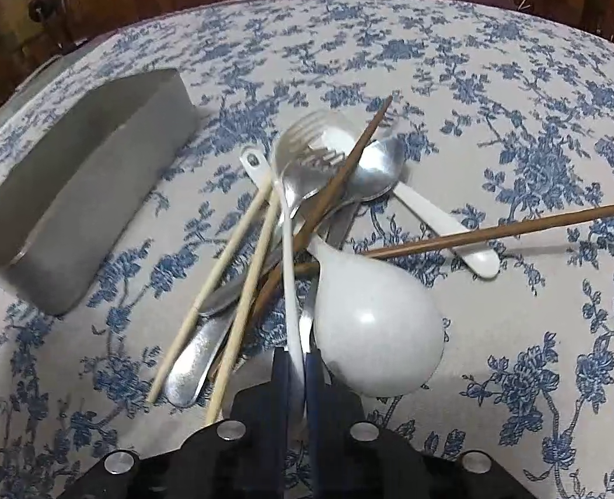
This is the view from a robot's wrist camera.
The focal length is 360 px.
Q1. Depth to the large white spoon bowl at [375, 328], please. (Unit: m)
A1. It's roughly 0.138 m from the lens.

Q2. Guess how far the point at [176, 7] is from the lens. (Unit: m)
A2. Close to 1.222 m.

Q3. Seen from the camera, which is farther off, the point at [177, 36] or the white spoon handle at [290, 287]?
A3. The point at [177, 36] is the more distant one.

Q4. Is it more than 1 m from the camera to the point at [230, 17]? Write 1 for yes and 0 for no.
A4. 0

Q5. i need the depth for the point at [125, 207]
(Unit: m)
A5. Maybe 0.222 m.

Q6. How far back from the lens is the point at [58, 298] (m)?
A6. About 0.180 m from the camera.

